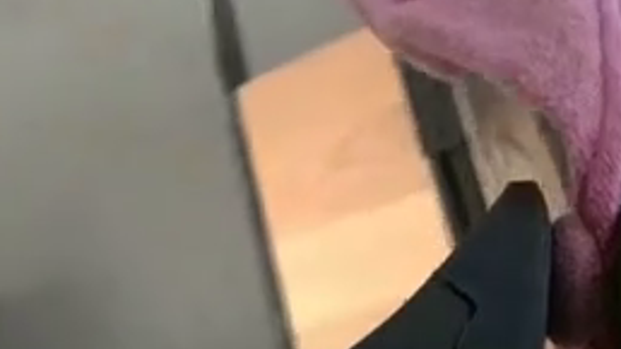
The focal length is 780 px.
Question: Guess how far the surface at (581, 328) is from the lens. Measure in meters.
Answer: approximately 0.095 m

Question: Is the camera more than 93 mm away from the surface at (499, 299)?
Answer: no

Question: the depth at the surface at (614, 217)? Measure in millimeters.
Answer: approximately 91 mm

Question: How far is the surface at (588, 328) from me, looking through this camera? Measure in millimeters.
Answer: approximately 94 mm

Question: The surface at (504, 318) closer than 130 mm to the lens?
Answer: yes

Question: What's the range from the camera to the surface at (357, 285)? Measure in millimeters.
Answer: approximately 383 mm

